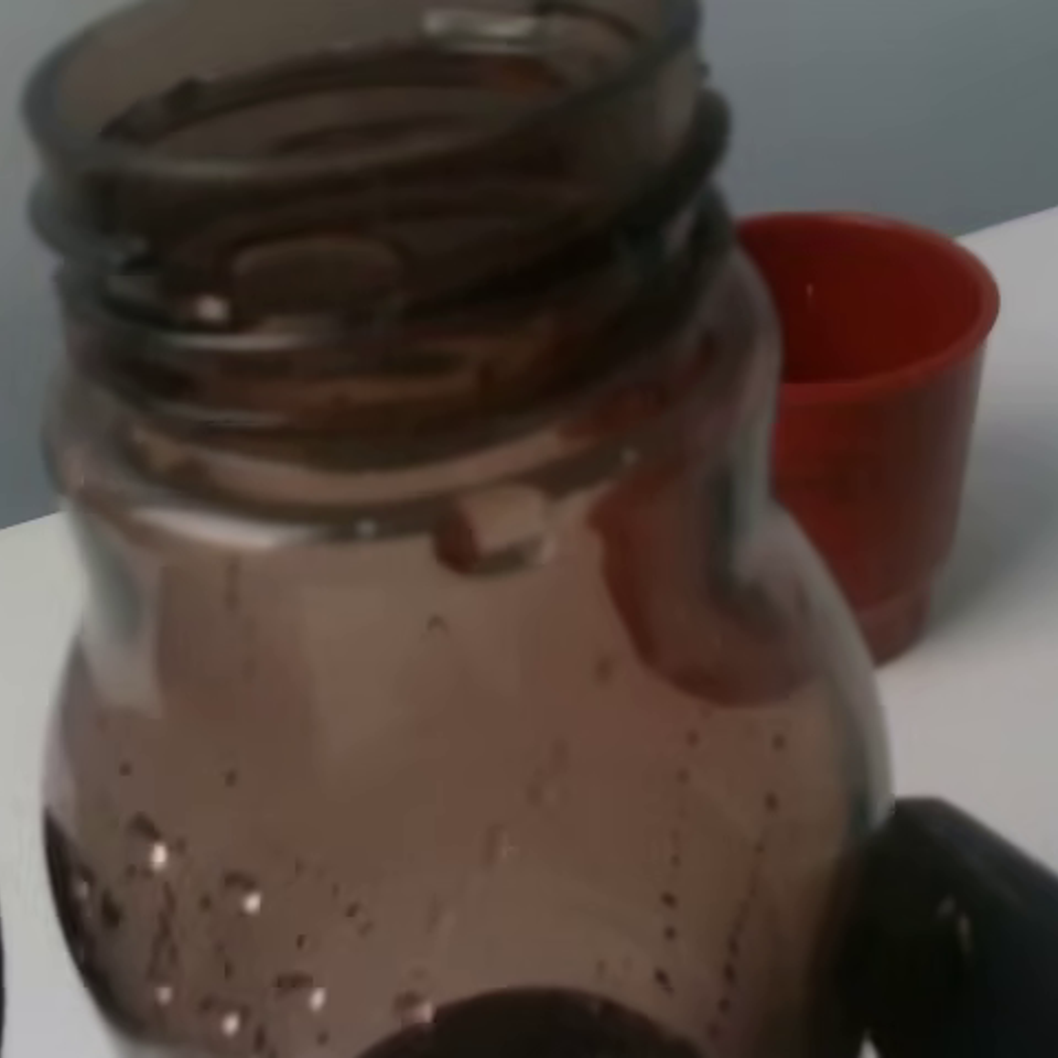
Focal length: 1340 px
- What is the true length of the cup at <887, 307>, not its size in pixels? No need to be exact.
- I'd put the cup at <887, 307> at 10 cm.
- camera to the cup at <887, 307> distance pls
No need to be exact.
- The camera is 32 cm from the cup at <887, 307>.
